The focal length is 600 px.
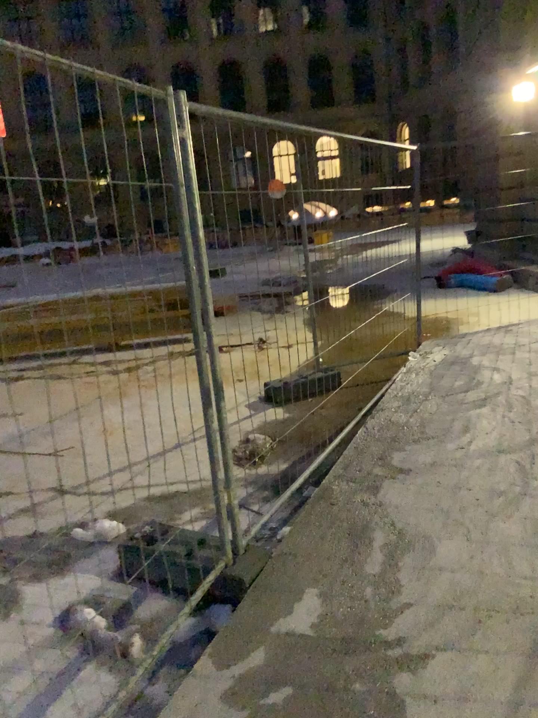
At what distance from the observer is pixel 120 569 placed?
262cm

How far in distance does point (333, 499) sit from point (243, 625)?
3.03 ft

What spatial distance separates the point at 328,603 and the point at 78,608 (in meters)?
0.96

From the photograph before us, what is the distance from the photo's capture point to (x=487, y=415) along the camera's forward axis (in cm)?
365

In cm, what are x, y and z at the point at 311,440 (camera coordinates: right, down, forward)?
(24, 49, 330)

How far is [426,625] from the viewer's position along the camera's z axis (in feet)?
6.70

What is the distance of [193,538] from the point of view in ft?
8.74

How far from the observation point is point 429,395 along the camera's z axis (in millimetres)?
4133

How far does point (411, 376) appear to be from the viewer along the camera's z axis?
4.57 m

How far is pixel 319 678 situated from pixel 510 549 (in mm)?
970

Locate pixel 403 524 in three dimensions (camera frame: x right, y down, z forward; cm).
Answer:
(60, 77, 264)

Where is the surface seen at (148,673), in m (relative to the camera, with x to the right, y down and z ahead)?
(-0.40, 1.07, 1.99)

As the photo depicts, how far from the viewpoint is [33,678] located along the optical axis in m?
2.06

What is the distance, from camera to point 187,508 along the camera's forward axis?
326 centimetres

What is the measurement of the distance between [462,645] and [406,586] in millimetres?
335

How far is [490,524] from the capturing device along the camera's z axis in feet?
8.35
